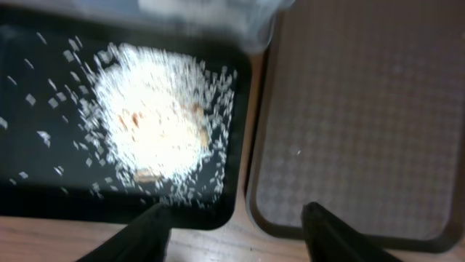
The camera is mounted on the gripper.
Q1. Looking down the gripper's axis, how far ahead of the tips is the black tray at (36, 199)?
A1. 11.1 centimetres

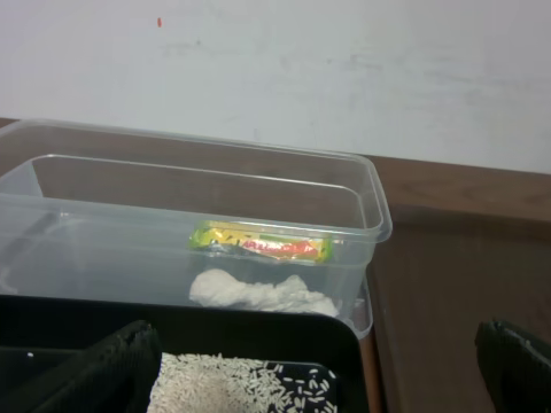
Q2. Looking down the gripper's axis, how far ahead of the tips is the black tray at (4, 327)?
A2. 11.7 centimetres

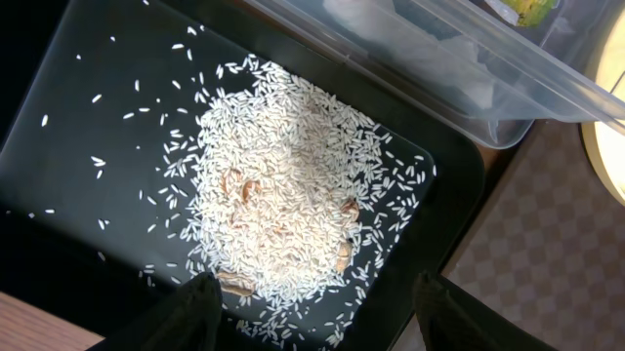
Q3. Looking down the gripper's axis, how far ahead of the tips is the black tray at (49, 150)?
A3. 11.0 centimetres

